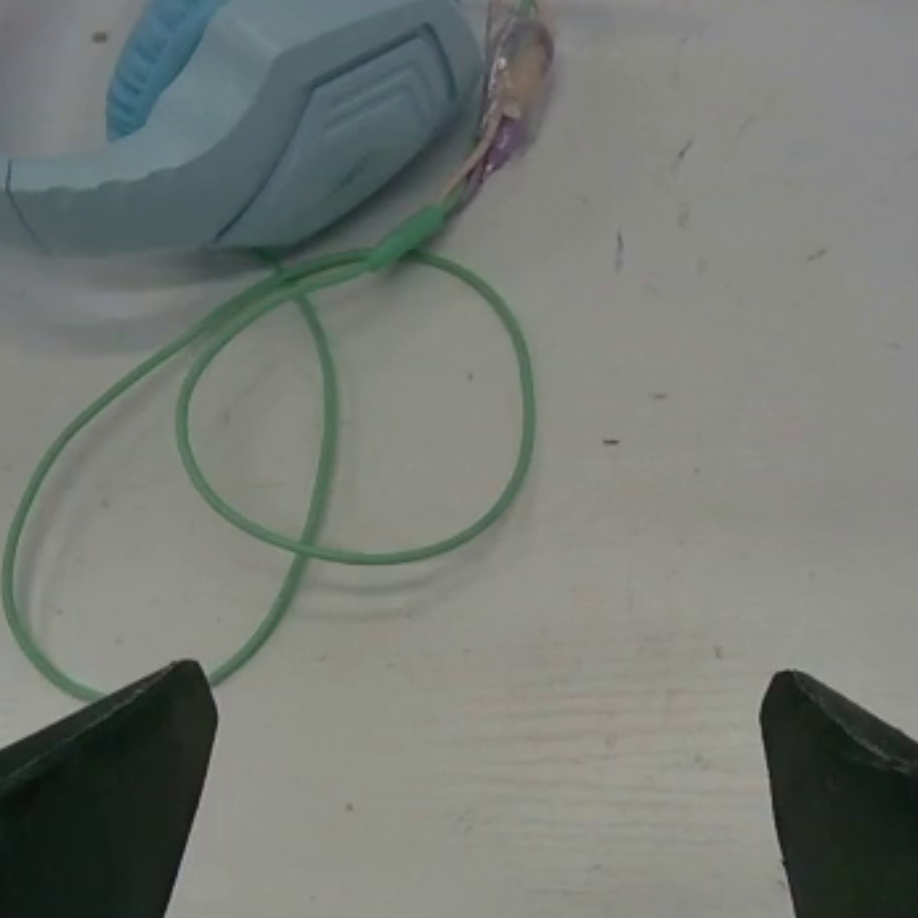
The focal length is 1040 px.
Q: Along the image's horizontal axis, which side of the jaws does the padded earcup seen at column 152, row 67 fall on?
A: left
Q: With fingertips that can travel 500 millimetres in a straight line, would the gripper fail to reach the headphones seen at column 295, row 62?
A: no
